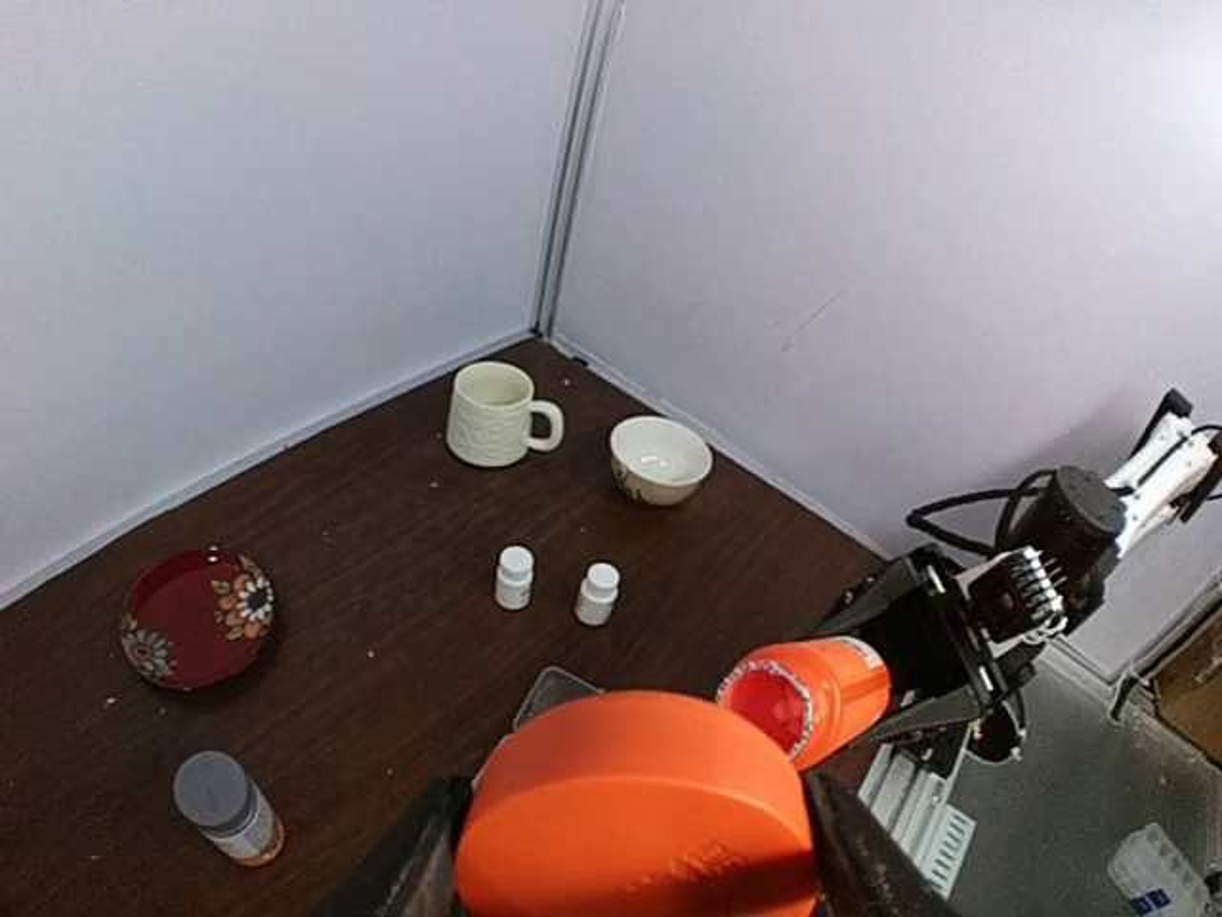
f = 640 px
<question>Answer down or up: on screen, which way is the cream mug from the orange bottle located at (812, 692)?</question>
<answer>Up.</answer>
<question>The flowered red plate located at (197, 616) is where the orange bottle needs to go. Does it have to move closer to the camera or farther from the camera?</question>
<answer>Farther.</answer>
<question>Moving the flowered red plate located at (197, 616) horizontally to reach the cream mug: right or left?</question>
<answer>Right.</answer>
<question>With the flowered red plate located at (197, 616) as reference, answer right or left: where is the orange bottle in the image?</question>
<answer>Right.</answer>
<question>At a 10 centimeters opening, is the cream mug too wide for the gripper fingers? Answer yes or no.</question>
<answer>Yes.</answer>
<question>Vertical direction only, in the image: which way is the cream mug from the flowered red plate located at (197, 616), up or down?</question>
<answer>Up.</answer>
